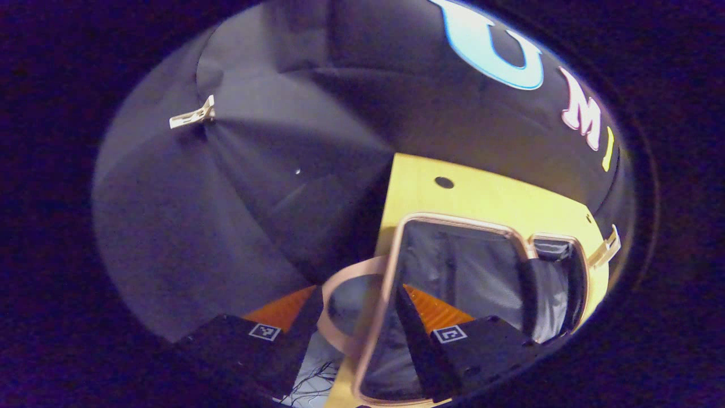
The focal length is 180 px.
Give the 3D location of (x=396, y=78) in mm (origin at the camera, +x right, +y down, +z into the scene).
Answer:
(67, -333, 313)

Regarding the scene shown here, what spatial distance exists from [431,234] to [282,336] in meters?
0.233

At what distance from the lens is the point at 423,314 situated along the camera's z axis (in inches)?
3.62

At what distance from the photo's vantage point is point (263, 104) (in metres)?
0.299

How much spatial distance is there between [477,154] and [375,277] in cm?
49.2

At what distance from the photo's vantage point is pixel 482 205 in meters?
0.376

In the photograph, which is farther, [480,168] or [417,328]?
[480,168]

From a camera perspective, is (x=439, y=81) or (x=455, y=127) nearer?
(x=439, y=81)

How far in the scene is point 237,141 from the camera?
293 millimetres

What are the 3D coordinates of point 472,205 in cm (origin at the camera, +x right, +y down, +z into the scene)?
(24.4, -0.5, 37.5)

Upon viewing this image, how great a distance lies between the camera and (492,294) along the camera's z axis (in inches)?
6.53

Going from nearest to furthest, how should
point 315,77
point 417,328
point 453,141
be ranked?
point 417,328, point 315,77, point 453,141

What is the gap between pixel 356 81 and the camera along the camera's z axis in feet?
1.109

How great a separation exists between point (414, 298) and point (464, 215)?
0.298 m

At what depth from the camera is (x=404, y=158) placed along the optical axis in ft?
1.728

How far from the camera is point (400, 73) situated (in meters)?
0.299

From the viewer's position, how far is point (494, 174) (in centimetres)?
50.1

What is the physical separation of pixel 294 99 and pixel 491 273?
537 mm

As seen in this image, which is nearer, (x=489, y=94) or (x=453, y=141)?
(x=489, y=94)

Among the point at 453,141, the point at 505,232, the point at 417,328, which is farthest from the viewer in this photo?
the point at 453,141

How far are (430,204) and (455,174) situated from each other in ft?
0.595

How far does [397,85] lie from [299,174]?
1.173 ft

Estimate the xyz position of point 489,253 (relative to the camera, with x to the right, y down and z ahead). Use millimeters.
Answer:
(183, 76, 220)
